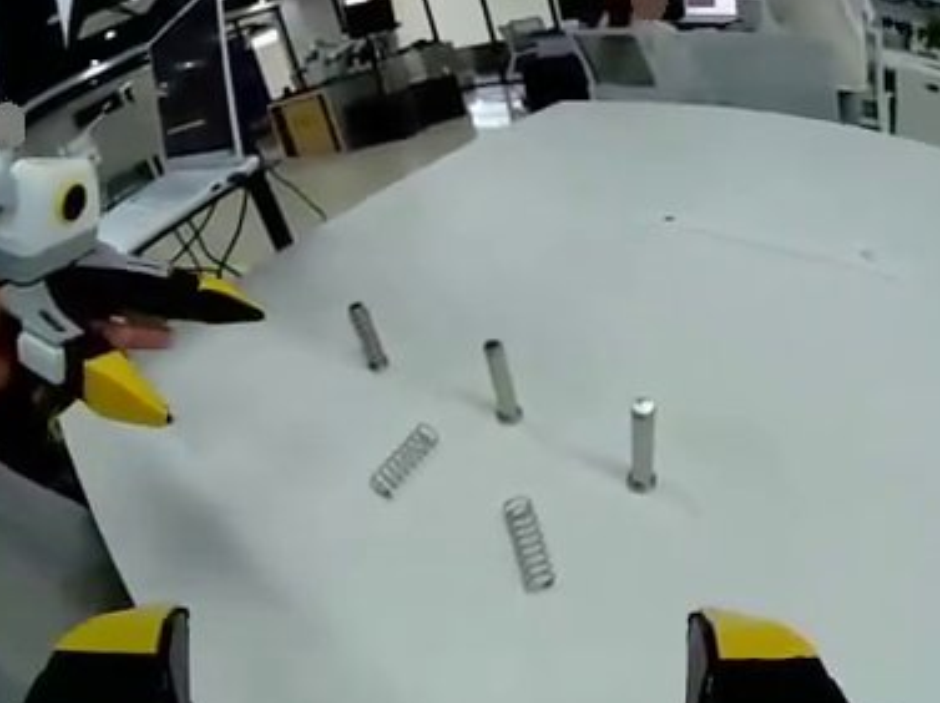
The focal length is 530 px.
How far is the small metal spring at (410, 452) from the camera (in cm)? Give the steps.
Physical size ~ 5.7 cm
Endpoints: (375, 492), (432, 429)
Size in the image = sqrt((432 - 375)**2 + (492 - 429)**2) = 85 px
Distance from the camera = focal length * physical size / size in the image = 530 * 5.7 / 85 = 35.5 cm
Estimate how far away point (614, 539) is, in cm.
25.2
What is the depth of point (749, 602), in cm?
20.1
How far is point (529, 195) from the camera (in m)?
0.643
